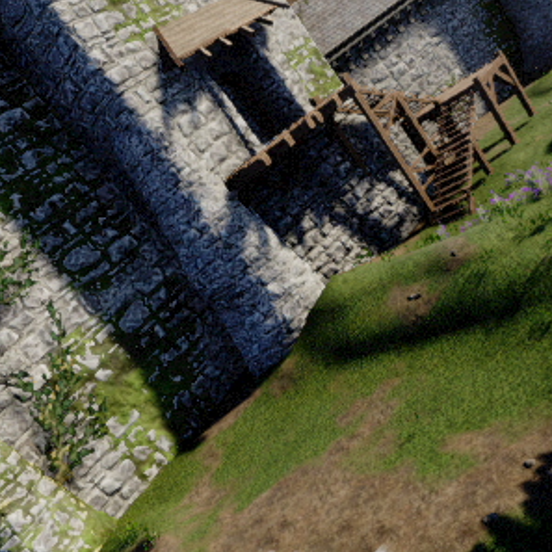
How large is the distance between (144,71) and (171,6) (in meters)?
3.05

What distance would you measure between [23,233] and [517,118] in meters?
22.7

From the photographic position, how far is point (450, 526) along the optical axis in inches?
361

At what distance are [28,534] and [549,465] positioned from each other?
41.2 ft

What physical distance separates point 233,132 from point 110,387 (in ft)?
30.3

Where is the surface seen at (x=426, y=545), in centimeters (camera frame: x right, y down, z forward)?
(242, 433, 916)

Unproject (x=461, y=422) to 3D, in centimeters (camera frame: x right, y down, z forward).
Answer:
(379, 300, 1170)

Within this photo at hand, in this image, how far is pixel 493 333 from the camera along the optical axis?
13340 mm

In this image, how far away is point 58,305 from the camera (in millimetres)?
18364

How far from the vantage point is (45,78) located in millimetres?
19459

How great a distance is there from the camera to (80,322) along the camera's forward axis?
18.6 m

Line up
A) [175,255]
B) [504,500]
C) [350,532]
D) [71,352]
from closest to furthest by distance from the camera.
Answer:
[504,500] → [350,532] → [71,352] → [175,255]

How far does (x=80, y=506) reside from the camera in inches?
653

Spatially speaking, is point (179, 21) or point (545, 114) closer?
point (179, 21)

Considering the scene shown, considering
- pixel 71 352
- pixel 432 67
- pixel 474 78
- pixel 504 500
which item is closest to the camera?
pixel 504 500

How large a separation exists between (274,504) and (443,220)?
13656 millimetres

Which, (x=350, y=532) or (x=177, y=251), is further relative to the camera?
(x=177, y=251)

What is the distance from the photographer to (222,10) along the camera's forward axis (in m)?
21.4

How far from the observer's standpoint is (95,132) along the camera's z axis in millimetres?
19668

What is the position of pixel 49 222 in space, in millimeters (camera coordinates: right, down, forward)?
(-6907, -1596, 18948)

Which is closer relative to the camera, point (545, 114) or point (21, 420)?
point (21, 420)

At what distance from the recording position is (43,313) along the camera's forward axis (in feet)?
59.2

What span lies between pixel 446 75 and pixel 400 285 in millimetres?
18911
